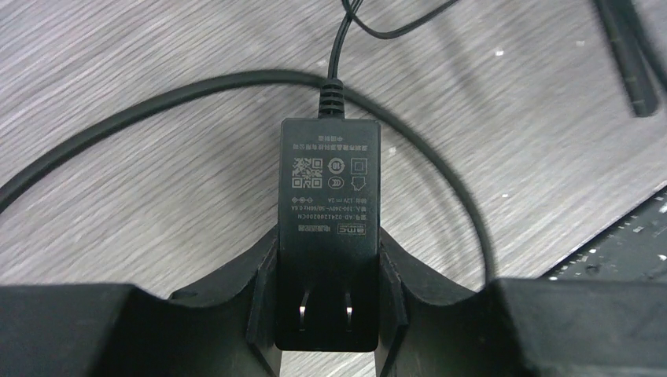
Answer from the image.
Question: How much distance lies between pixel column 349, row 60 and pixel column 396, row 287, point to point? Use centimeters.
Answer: Approximately 12.2 centimeters.

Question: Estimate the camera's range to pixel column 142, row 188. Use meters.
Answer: Approximately 0.158 meters.

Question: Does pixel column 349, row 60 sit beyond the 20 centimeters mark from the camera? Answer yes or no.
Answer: No.

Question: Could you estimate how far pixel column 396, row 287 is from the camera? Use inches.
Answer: Approximately 3.2 inches.

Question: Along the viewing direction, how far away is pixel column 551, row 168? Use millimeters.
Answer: Approximately 194 millimeters.

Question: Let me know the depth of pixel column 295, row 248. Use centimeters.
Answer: Approximately 10.4 centimeters.

